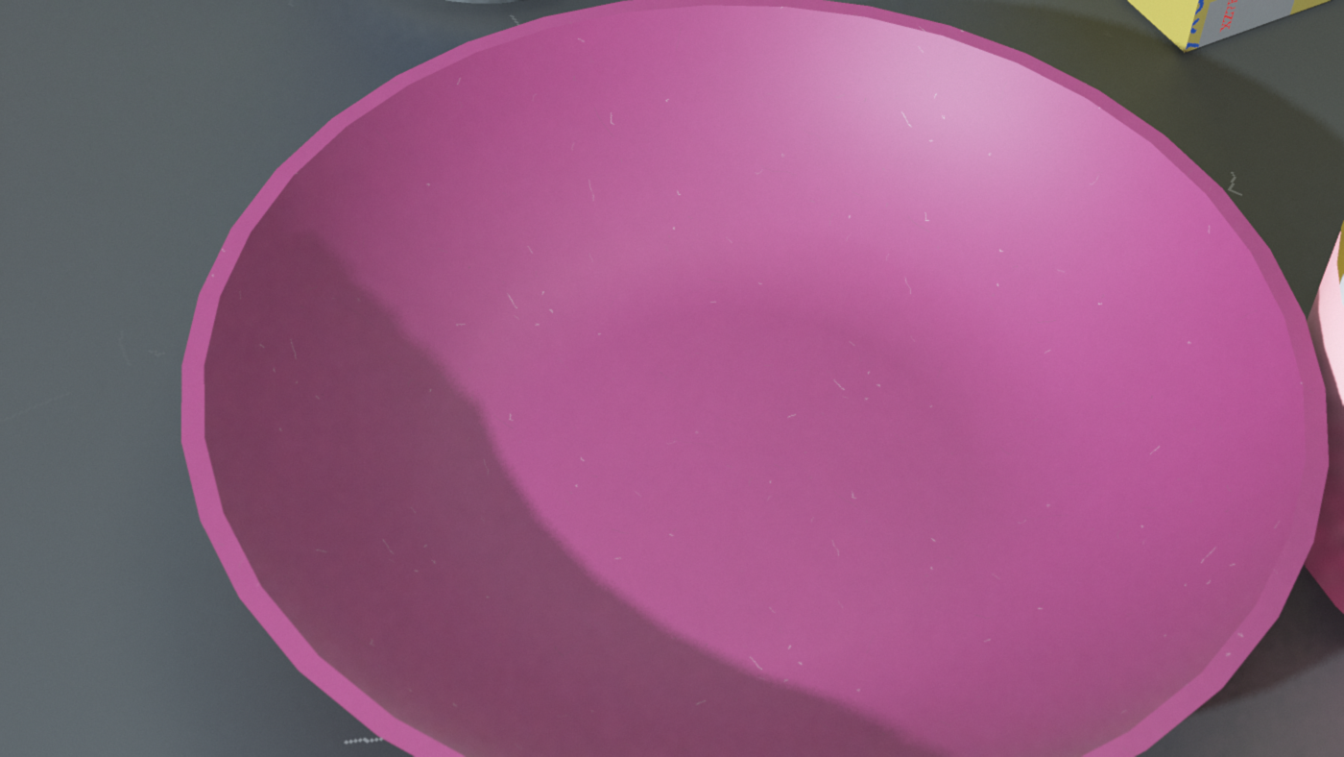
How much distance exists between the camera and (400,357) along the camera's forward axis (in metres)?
0.298

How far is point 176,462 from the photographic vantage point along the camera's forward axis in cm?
29.7

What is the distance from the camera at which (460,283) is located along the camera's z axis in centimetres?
30.9

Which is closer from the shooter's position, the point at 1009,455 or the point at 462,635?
the point at 462,635

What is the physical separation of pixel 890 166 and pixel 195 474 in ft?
0.419

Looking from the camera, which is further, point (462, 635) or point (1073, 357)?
point (1073, 357)

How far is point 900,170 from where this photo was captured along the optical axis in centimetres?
32.1

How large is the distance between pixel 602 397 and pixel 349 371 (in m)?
0.039

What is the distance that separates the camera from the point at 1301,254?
332 millimetres

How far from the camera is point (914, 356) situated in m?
0.309

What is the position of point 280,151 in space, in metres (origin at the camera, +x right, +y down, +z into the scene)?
(-0.069, -0.040, 0.345)

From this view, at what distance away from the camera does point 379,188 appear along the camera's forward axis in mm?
304

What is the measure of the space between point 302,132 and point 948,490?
0.135 meters

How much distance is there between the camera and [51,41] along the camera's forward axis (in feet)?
1.193

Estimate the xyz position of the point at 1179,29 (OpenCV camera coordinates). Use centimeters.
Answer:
(9.5, -6.5, 36.5)

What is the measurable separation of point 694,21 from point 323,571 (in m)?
0.115

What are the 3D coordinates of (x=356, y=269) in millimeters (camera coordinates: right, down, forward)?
(-48, -17, 299)

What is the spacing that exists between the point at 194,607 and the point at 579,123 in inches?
3.95

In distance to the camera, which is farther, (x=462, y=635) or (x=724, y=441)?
(x=724, y=441)

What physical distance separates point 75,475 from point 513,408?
0.218ft

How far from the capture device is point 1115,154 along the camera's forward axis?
0.998 ft
